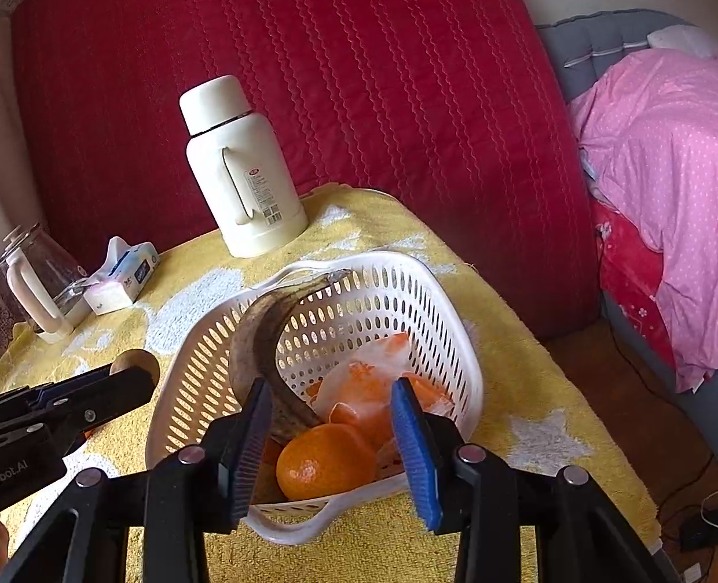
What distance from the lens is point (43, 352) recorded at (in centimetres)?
42.3

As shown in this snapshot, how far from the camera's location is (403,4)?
77.1cm

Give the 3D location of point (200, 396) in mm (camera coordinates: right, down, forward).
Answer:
(-99, 66, 200)

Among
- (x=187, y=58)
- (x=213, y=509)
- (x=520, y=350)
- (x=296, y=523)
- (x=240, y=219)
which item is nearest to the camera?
(x=213, y=509)

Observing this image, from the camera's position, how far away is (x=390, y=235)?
0.416 m

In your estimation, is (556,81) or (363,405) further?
(556,81)

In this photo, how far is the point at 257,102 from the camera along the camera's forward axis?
850 millimetres

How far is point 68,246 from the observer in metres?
0.935

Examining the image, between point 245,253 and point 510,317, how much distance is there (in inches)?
13.91

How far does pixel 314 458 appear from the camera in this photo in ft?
0.437

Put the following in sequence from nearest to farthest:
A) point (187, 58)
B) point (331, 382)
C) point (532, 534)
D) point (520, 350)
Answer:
point (532, 534), point (331, 382), point (520, 350), point (187, 58)

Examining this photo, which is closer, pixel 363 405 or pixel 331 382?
pixel 363 405

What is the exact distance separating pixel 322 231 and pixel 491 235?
673 mm

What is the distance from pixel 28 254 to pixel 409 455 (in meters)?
0.631

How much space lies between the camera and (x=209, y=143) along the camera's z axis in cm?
38.6

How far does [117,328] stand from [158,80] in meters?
0.829

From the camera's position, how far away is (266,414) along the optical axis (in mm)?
108

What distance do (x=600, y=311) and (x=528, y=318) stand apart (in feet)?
1.058

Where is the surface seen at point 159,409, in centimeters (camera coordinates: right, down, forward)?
(-10.8, 6.5, 16.4)

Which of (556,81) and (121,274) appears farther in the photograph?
(556,81)

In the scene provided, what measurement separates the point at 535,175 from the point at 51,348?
1233 mm

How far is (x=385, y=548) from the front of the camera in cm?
14.3

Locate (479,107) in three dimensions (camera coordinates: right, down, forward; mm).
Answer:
(348, -518, 869)
